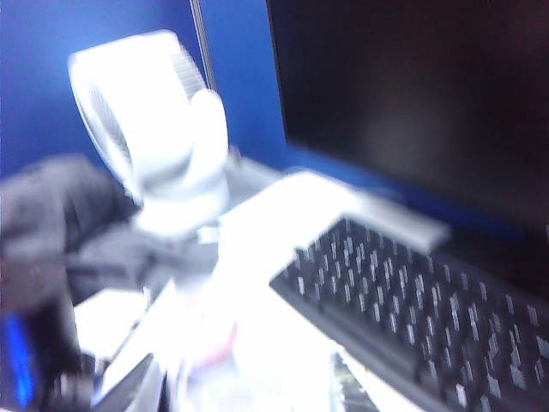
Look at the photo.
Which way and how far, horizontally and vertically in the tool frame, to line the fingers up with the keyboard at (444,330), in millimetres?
159 mm to the right; 209 mm down
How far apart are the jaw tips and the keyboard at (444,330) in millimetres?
approx. 325 mm
